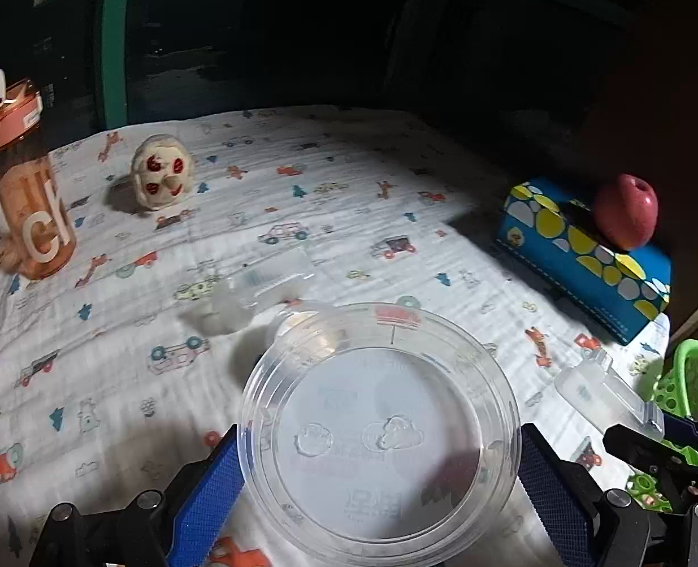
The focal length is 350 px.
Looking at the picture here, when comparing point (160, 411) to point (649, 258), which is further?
point (649, 258)

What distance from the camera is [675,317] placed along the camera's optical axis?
35.1 cm

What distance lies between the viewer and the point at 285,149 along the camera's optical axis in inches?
20.87

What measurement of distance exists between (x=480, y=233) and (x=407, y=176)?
15.6cm

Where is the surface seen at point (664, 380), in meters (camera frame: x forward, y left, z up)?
(0.260, -0.355, -0.094)

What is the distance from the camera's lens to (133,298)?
27.6 cm

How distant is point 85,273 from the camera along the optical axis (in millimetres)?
292

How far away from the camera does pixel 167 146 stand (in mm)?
342

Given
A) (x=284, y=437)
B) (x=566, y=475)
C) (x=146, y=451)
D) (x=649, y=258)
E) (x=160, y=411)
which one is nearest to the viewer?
(x=566, y=475)

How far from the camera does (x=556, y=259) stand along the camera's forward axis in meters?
0.35

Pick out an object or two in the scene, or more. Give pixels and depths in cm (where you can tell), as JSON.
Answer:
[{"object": "small plush toy", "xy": [164, 181], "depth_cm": 34.6}, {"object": "orange water bottle", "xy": [26, 186]}, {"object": "round clear plastic lid", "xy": [379, 435]}]

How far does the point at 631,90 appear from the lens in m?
0.31

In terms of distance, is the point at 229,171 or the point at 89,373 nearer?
the point at 89,373

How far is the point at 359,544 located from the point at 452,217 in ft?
1.37

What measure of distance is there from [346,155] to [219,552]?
537 millimetres

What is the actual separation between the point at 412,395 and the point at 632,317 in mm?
339

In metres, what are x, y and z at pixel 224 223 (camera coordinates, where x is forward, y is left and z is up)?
(0.372, 0.140, 0.071)

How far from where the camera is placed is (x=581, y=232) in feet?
1.03
